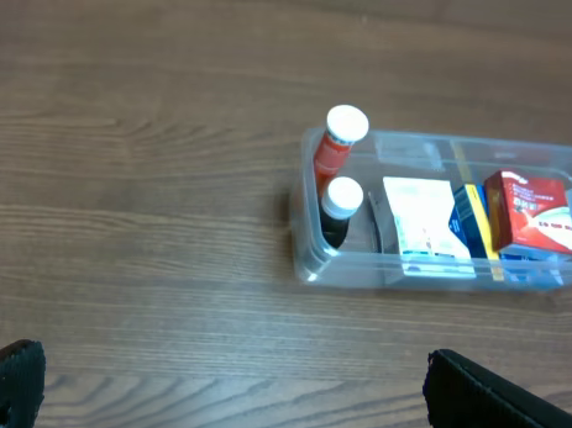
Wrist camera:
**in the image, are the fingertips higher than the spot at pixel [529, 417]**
Yes.

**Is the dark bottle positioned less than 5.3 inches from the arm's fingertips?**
No.

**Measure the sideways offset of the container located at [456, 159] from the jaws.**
Right 9.1 inches.

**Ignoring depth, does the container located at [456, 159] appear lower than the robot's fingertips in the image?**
No.

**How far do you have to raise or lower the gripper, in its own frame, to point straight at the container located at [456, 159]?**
Down 2.0 inches.

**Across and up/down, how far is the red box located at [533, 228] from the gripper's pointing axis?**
Right 11.6 inches and down 4.1 inches.

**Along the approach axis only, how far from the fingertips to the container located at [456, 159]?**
12.9 inches.

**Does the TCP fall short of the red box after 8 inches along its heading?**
Yes.

